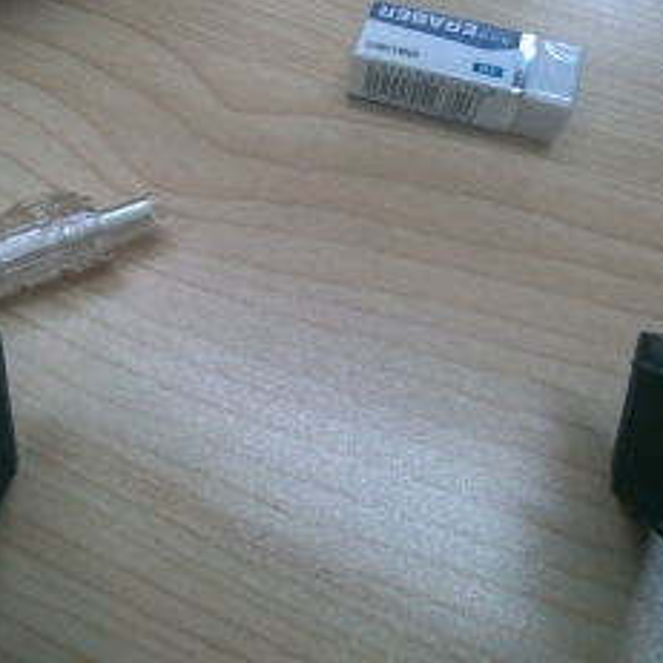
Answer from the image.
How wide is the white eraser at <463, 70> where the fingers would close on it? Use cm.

1.9 centimeters

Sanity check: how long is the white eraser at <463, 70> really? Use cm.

4.3 centimeters

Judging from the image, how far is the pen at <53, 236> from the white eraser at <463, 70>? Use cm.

8.3 centimeters

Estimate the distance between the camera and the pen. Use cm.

10.6 centimeters

